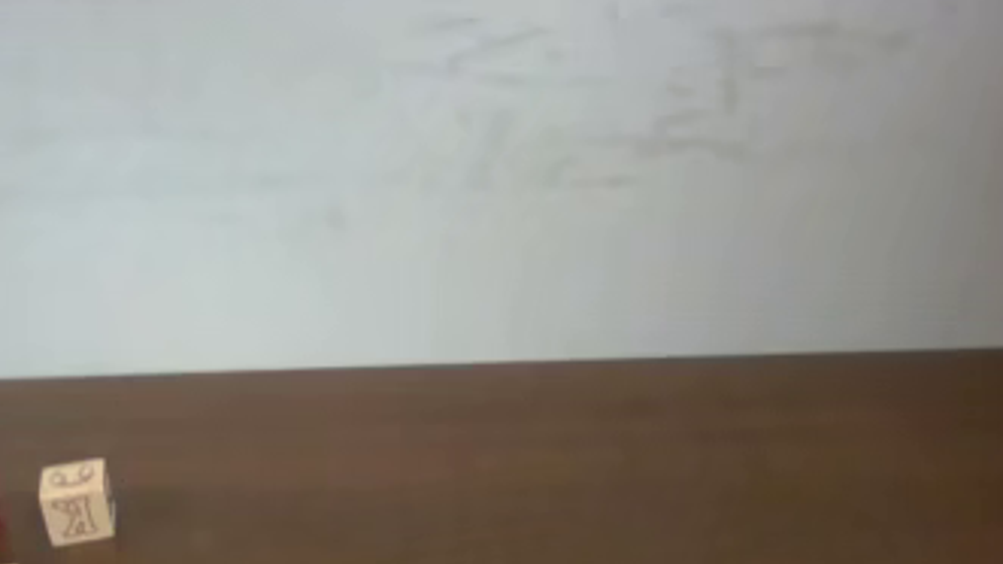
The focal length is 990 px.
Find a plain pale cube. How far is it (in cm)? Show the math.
Pixel: (77, 489)
Opposite edges: (71, 465), (84, 540)
Size in pixels = sqrt((84 - 71)^2 + (540 - 465)^2) = 76 px
Real size: about 3.7 cm
Distance = focal length * real size / size in pixels = 990 * 3.7 / 76 = 48.2 cm
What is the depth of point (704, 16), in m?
0.53
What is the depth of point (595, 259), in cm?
60.0
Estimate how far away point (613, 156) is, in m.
0.57
